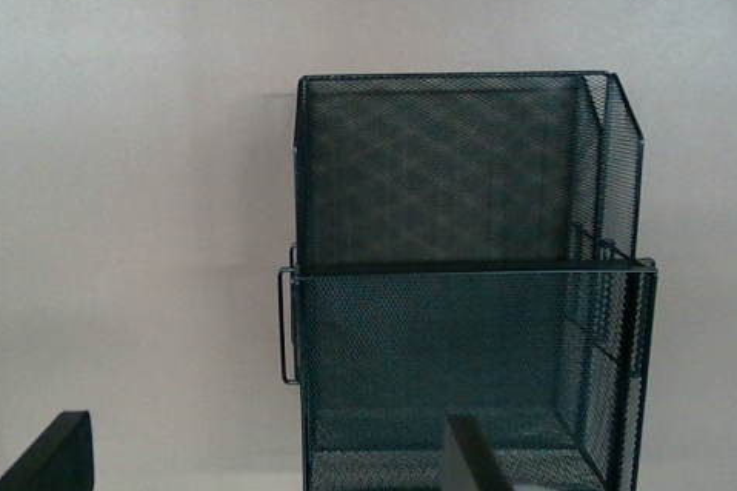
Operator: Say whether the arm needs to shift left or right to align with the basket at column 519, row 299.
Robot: right
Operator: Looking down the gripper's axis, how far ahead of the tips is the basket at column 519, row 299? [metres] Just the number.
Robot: 0.389
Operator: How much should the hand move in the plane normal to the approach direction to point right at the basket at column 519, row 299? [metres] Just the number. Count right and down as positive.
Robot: 0.209, 0.067
